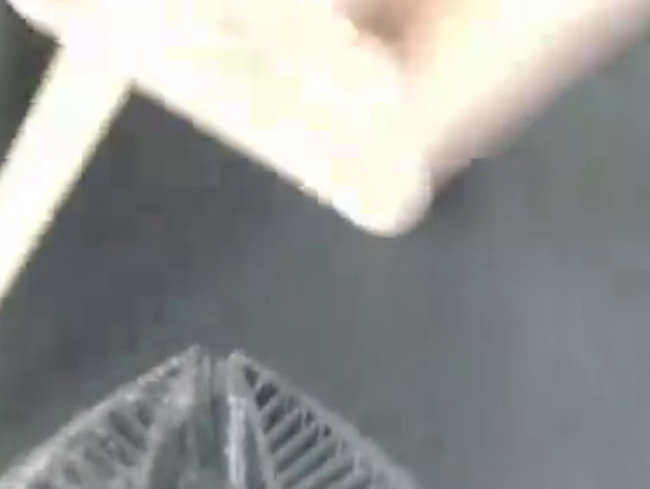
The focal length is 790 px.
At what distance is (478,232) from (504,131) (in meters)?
0.038

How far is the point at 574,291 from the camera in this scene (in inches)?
10.00

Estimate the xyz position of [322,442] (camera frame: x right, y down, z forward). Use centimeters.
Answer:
(0.0, 2.6, 10.5)

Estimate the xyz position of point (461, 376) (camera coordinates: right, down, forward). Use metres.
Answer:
(0.039, 0.038, 0.231)

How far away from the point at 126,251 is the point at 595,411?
14.7cm

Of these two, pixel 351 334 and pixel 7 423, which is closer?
pixel 7 423

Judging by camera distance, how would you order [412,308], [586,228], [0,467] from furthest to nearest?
1. [586,228]
2. [412,308]
3. [0,467]

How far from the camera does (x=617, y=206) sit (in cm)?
27.0

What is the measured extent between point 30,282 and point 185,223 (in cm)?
4.4

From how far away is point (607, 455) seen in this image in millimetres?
241

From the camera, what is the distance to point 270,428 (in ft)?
0.354

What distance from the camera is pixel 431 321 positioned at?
9.17 inches

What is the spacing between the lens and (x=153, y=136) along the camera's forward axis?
0.716ft

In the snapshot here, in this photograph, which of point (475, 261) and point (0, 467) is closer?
point (0, 467)

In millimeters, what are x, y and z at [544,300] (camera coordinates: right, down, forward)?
(67, 17, 249)

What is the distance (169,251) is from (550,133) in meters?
0.136

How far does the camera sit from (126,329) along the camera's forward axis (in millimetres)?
200

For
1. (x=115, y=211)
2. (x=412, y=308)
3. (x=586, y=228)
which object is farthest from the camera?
(x=586, y=228)

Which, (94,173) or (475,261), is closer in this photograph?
(94,173)

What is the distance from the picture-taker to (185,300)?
0.682 feet

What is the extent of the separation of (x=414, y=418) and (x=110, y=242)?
9.7cm

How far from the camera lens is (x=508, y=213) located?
0.254m

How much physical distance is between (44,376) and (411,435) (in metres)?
0.100
